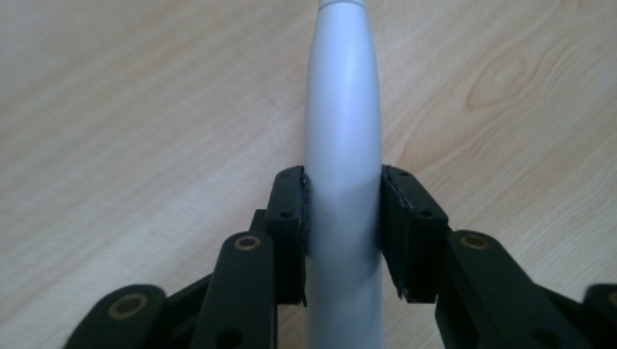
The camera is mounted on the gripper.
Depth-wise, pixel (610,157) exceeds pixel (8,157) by 4 centimeters.
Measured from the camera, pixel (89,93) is 14 centimeters away.
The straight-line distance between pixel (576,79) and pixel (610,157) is 5 centimeters.
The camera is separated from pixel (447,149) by 16 centimeters.
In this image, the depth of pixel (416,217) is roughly 7 centimeters.
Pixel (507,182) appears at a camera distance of 16 centimeters.
